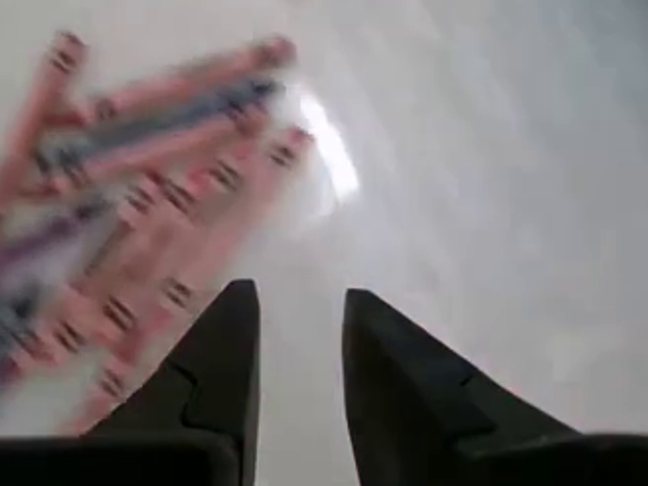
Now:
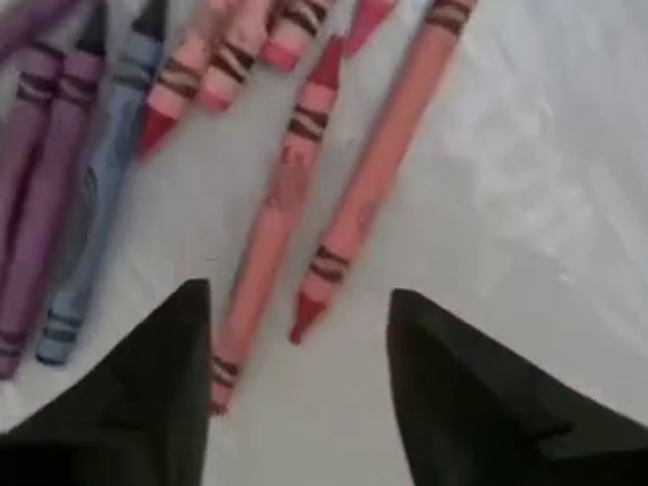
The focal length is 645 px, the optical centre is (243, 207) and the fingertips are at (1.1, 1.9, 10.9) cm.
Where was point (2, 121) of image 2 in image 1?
out of view
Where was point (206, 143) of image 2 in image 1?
[43, 387]
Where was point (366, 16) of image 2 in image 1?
[157, 321]
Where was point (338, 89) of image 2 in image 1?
[136, 364]
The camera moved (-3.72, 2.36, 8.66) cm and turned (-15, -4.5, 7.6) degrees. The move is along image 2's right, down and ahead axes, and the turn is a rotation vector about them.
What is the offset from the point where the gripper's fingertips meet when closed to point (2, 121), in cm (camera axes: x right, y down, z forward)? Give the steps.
Same point in image 1: out of view, so can't triangulate
Depth ≈ 14.5 cm
Right of the camera = (x - centre x) × depth / focal length = (2 - 243) × 14.5 / 645 = -5.4 cm
Down from the camera = (y - centre y) × depth / focal length = (121 - 207) × 14.5 / 645 = -1.9 cm
Offset = (right, down, depth) - fingertips = (-5.4, -1.9, 14.5) - (1.1, 1.9, 10.9) = (-6.5, -3.8, 3.6) cm
Would the fingertips close on that exact spot? no
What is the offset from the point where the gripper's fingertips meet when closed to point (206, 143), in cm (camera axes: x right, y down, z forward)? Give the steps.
Same point in image 1: (43, 387)
Lens distortion: small
With the camera's turn undone = (43, 387) rotated by (15, 4.5, -7.6) degrees = (117, 232)
Parallax in x = 117 - 206 = -89 px
Pixels from centre = 117 - 243 = -126 px
Depth = (focal length × move right - pixels from centre × move ahead) / parallax = (645 × (-3.72) - (-126) × 8.66) / (-89) = (-2399.4 - (-1091.16)) / (-89) = -1308.24 / (-89) = 14.7 cm
Right of the camera = (x - centre x) × depth / focal length = (206 - 243) × 14.7 / 645 = -0.8 cm
Down from the camera = (y - centre y) × depth / focal length = (143 - 207) × 14.7 / 645 = -1.5 cm
Offset = (right, down, depth) - fingertips = (-0.8, -1.5, 14.7) - (1.1, 1.9, 10.9) = (-1.9, -3.4, 3.8) cm
Would the fingertips close on that exact spot? no
